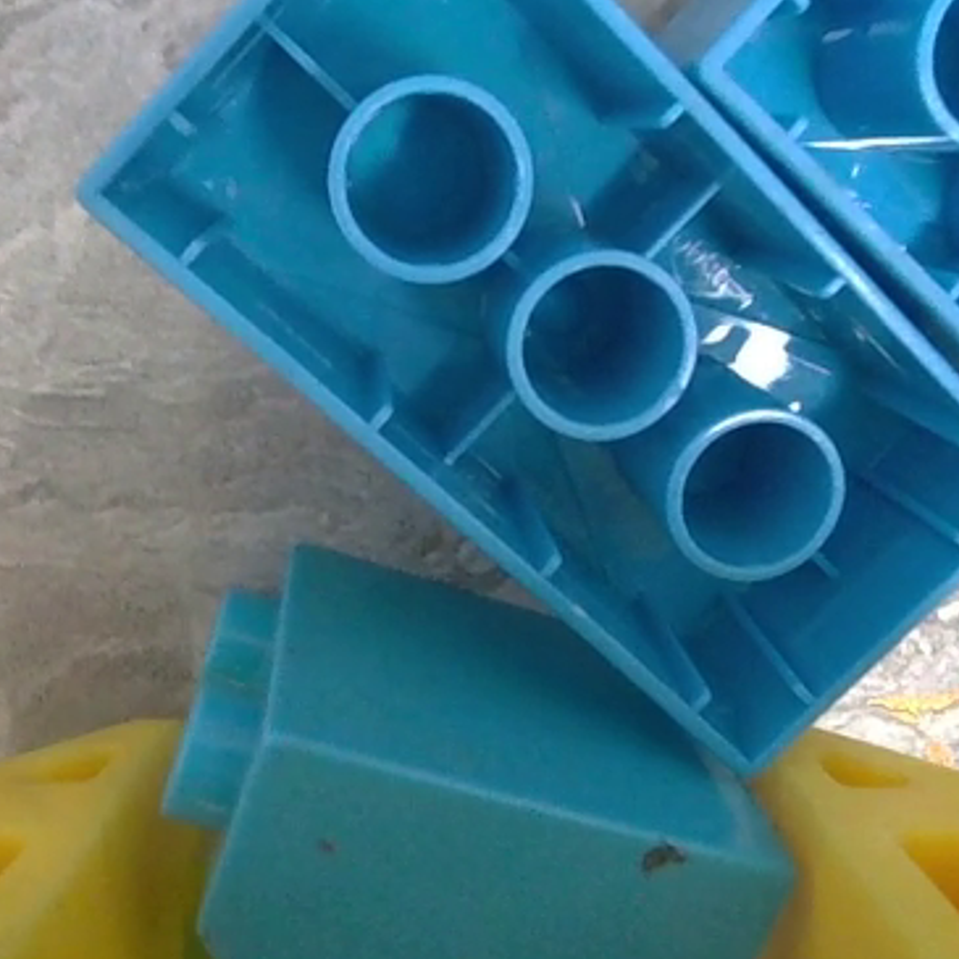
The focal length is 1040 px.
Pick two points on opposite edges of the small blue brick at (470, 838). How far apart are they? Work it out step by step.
Actual span: about 4.2 cm
Edges: (181, 752), (770, 928)
Span in pixels = sqrt((770 - 181)^2 + (928 - 752)^2) = 615 px
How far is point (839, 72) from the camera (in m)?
0.08
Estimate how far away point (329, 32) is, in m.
0.07
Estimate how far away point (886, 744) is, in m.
0.11
